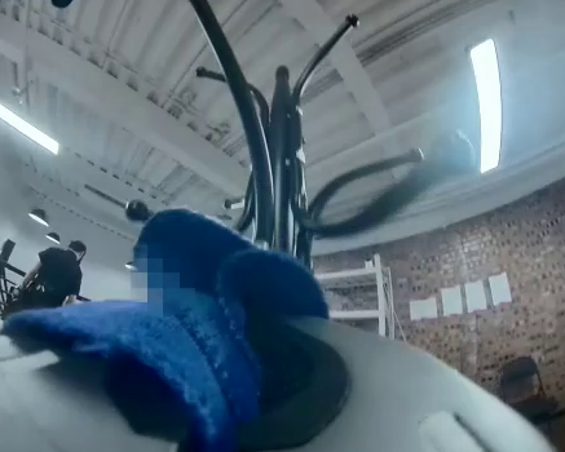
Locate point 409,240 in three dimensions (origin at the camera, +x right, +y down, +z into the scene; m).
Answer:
(1.660, 0.217, 2.461)

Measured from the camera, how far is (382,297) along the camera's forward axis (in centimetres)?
185.5

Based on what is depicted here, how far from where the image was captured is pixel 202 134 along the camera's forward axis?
188.2 centimetres

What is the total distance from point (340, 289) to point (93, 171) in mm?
4361

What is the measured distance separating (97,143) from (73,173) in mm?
1137

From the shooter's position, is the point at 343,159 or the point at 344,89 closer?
the point at 344,89

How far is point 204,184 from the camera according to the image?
2.668 metres

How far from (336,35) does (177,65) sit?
1712 mm

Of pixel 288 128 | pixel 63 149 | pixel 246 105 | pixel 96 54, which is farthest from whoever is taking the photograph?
pixel 63 149

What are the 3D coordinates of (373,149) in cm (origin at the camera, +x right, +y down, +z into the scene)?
(101.9, -80.9, 203.0)

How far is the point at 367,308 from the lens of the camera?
247.3cm

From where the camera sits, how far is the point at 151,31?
33.93 inches

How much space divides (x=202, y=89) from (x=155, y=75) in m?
0.474

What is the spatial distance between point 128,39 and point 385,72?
2.184 m

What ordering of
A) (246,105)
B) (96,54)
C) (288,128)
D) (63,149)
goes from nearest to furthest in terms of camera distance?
1. (246,105)
2. (288,128)
3. (96,54)
4. (63,149)

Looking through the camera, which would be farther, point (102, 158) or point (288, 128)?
point (102, 158)

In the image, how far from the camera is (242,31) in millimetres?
1007

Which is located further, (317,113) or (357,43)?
(317,113)

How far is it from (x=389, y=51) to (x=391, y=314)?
261.1 cm

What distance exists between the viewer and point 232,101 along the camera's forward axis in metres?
1.545

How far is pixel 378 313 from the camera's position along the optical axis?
1.804 metres

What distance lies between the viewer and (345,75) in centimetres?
116.2

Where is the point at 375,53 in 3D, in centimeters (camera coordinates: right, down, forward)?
(79.4, -126.8, 115.1)
